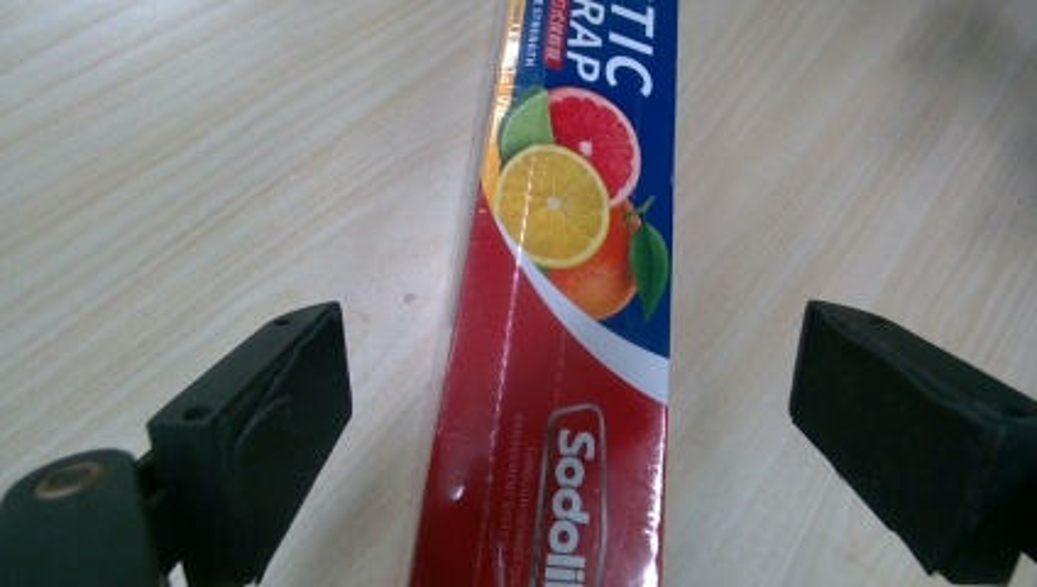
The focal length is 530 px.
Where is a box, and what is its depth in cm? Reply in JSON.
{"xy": [541, 509], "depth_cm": 10.2}
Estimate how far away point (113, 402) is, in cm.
13.9
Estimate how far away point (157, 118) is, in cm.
16.5
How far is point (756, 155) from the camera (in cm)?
21.1
